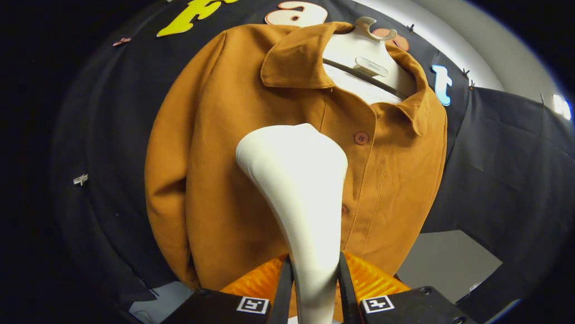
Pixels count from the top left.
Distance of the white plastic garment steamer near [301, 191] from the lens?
Roughly 118 mm
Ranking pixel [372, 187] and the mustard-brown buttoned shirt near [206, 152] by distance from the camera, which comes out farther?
Pixel [372, 187]
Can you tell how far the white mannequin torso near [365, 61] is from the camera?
Roughly 176 mm
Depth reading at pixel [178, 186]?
Roughly 180 mm
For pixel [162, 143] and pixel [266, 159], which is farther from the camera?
Pixel [162, 143]
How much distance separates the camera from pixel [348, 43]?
Roughly 178 mm
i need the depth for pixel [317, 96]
Roughly 162 mm
